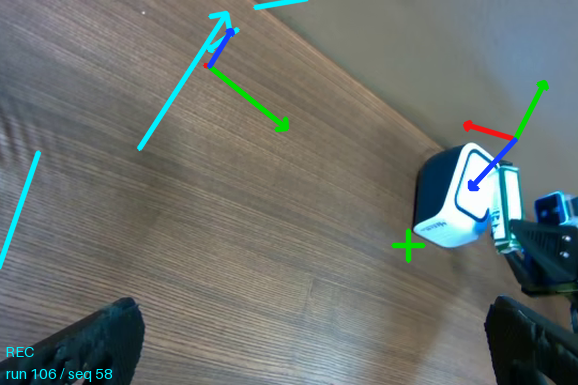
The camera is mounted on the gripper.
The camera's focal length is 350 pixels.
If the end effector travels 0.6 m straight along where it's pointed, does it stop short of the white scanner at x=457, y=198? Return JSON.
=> {"answer": false}
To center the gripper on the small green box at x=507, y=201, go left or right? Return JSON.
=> {"answer": "right"}
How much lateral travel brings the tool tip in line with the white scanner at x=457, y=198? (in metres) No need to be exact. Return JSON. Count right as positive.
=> {"right_m": 0.18}
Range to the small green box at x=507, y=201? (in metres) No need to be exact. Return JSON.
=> {"answer_m": 0.41}
